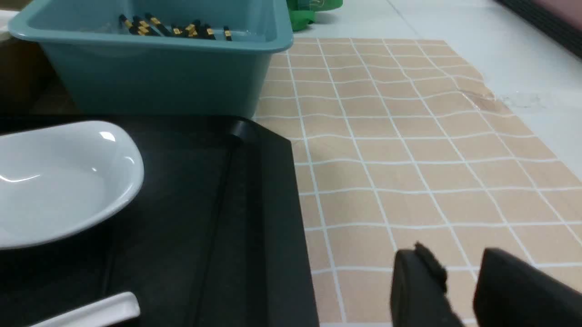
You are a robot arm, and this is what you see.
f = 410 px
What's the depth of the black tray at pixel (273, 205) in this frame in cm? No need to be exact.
Around 28 centimetres
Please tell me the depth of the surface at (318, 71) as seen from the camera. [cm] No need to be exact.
Around 53 centimetres
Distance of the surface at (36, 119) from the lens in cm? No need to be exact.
Around 37 centimetres
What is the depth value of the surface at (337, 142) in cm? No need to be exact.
Around 41 centimetres
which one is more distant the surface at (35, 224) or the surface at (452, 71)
The surface at (452, 71)
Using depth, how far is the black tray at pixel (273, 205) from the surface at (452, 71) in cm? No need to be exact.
Around 38 centimetres
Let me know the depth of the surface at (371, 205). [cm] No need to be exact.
Around 34 centimetres
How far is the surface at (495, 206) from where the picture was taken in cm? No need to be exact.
Around 34 centimetres
